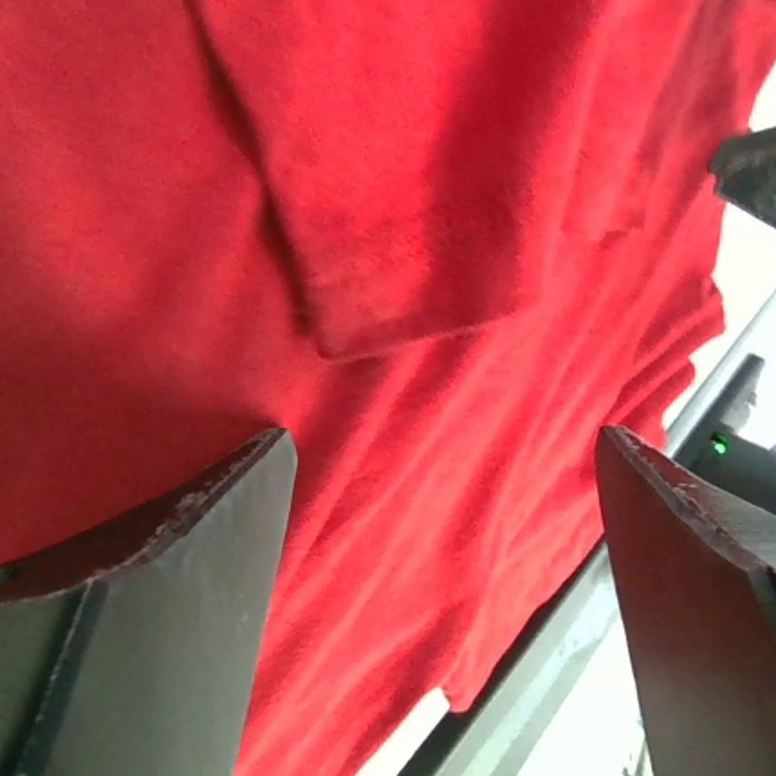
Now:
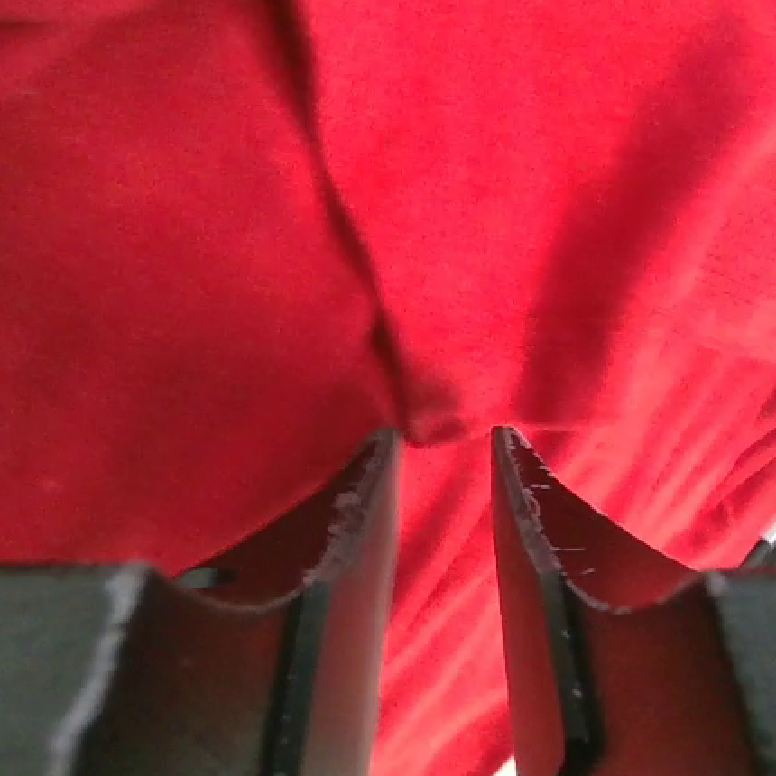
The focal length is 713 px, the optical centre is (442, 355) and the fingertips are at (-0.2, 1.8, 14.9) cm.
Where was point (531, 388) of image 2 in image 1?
[440, 291]
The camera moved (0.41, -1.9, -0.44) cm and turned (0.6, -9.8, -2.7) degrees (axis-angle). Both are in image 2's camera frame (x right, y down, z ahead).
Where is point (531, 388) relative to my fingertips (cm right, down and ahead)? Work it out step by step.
Same point in image 1: (440, 291)
Lens distortion: small
Corrected for the turn = (440, 291) rotated by (-0.6, 9.8, 2.7) degrees = (566, 301)
Disparity in y = 301 - 388 = -87 px
Pixels from centre = 301 - 355 = -54 px
Depth = (focal length * move down - pixels from centre * move ahead) / disparity = (713 * (-1.9) - (-54) * (-0.44)) / (-87) = (-1354.7 - 23.76) / (-87) = -1378.46 / (-87) = 15.8 cm
Right of the camera = (x - centre x) * depth / focal length = (531 - 442) * 15.8 / 713 = 2.0 cm
Down from the camera = (y - centre y) * depth / focal length = (388 - 355) * 15.8 / 713 = 0.7 cm
Offset = (right, down, depth) - fingertips = (2.0, 0.7, 15.8) - (-0.2, 1.8, 14.9) = (2.2, -1.1, 0.9) cm
Between the fingers? maybe
